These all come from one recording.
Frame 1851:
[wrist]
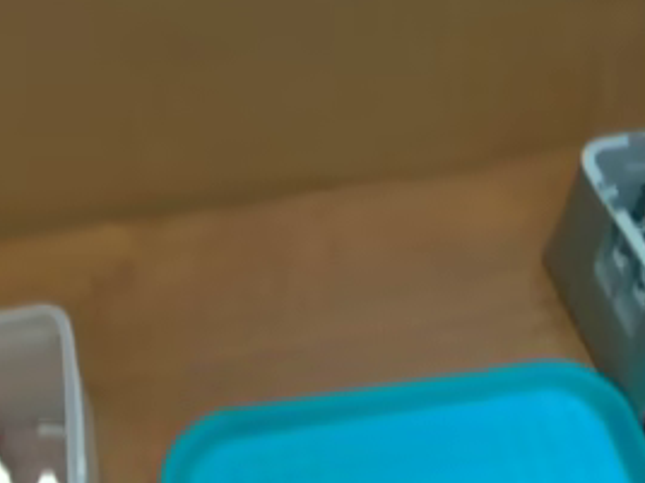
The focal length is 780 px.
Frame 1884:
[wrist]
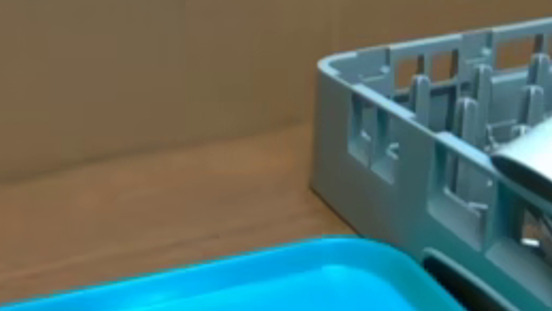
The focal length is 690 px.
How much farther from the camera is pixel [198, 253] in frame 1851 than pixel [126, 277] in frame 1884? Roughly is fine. 17cm.
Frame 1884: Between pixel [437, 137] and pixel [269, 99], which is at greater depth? Pixel [269, 99].
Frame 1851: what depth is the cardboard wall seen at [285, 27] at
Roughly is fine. 58cm.
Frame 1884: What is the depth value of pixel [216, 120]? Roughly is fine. 67cm.
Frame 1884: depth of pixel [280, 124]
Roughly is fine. 69cm.
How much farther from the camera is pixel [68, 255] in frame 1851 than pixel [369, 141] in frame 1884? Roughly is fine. 16cm.
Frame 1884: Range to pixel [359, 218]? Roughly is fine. 50cm.
